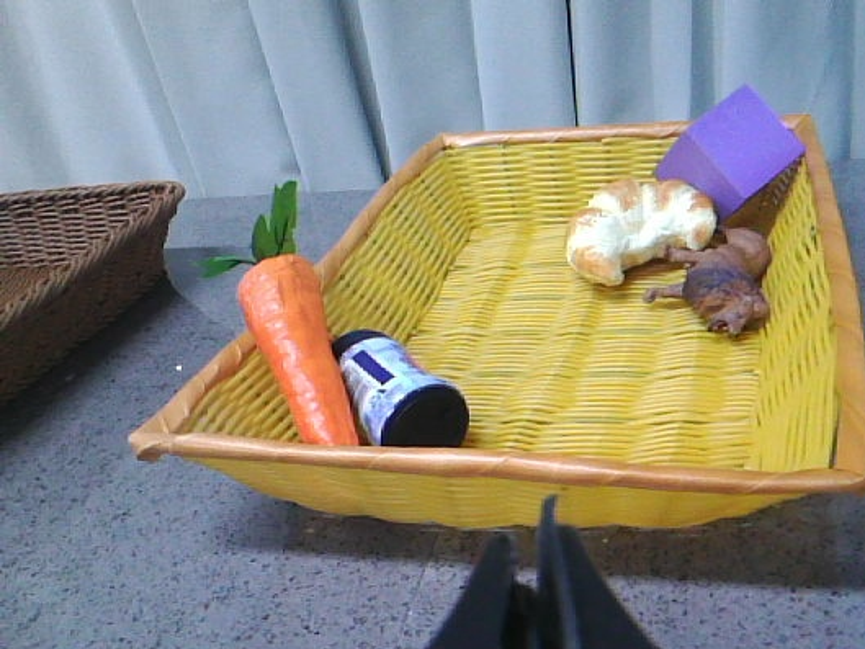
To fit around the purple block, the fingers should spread 7 centimeters.
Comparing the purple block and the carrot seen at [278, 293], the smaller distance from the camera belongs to the carrot.
